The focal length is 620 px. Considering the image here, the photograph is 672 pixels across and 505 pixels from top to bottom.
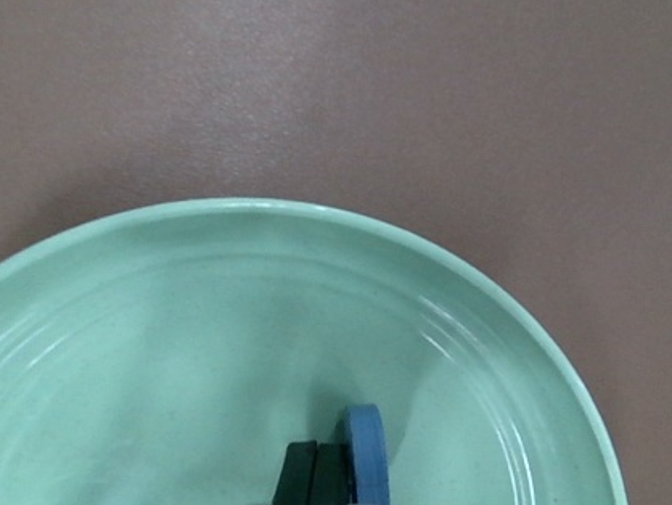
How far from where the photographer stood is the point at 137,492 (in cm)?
16.7

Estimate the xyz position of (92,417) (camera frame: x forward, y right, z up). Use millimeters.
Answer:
(163, -63, -43)

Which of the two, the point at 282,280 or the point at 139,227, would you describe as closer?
the point at 139,227

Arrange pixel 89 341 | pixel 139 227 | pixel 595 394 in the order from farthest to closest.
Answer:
pixel 595 394 > pixel 89 341 > pixel 139 227

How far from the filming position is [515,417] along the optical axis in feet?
0.55

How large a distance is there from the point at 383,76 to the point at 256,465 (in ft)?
0.36

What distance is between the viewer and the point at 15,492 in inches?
6.39

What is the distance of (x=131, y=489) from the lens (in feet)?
0.55

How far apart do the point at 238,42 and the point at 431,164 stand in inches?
2.36

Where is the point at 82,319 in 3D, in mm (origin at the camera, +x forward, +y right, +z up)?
(157, -63, -17)

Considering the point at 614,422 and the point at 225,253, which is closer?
the point at 225,253

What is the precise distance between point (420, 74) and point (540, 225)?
54 mm

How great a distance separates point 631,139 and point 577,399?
0.08 metres

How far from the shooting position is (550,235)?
0.573 feet

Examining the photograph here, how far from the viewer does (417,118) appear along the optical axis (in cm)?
16.7

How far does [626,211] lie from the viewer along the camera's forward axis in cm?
17.6

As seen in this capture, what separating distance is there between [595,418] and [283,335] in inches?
3.21

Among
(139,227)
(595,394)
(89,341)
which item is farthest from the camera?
(595,394)

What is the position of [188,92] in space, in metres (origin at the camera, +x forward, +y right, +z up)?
(0.161, -0.038, 0.041)

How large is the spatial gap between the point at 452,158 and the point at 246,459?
9.9cm

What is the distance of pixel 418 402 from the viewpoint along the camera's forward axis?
0.17 m

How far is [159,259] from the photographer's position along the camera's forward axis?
0.15 meters

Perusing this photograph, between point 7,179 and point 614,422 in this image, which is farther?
point 614,422
